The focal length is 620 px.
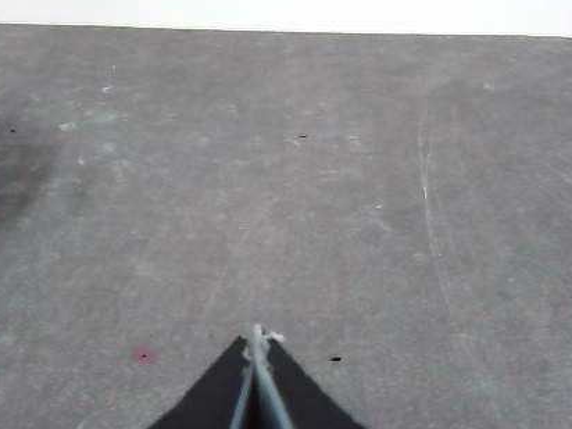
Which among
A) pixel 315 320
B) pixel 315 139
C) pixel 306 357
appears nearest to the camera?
pixel 306 357

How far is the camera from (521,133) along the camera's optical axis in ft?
1.701

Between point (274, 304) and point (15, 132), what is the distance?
0.278m

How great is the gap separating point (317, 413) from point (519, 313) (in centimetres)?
26.1

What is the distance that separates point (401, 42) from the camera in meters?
0.722

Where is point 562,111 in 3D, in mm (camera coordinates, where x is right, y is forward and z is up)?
(241, 562, 89)

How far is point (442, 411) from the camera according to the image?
0.884 feet

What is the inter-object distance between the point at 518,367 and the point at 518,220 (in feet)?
0.446

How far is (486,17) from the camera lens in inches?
28.39

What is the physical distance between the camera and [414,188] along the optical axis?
43.3 centimetres

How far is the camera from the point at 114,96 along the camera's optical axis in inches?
21.55

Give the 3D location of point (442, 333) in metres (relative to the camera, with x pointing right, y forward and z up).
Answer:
(0.077, 0.310, -0.059)

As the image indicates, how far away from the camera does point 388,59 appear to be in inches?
26.43

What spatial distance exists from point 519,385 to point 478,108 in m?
0.329

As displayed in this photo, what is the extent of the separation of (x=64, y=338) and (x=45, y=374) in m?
0.023

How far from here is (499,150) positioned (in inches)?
19.23

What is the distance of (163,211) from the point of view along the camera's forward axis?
1.290 feet

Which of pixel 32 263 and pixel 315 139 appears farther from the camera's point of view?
pixel 315 139

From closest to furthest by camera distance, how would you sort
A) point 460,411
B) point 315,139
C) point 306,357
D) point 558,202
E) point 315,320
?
point 460,411, point 306,357, point 315,320, point 558,202, point 315,139

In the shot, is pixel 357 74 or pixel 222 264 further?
pixel 357 74

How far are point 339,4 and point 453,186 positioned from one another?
0.351 metres

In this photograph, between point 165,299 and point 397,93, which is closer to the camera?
point 165,299

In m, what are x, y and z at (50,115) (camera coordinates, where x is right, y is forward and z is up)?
(-0.192, 0.506, 0.080)
